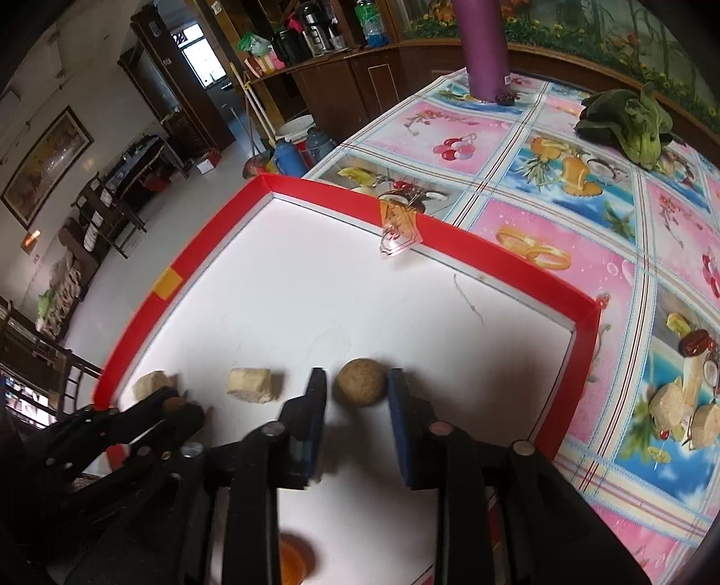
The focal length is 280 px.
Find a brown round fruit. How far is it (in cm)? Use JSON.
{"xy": [361, 380], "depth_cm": 11.3}
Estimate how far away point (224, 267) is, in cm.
19.6
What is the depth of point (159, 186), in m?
2.77
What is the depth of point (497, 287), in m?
0.13
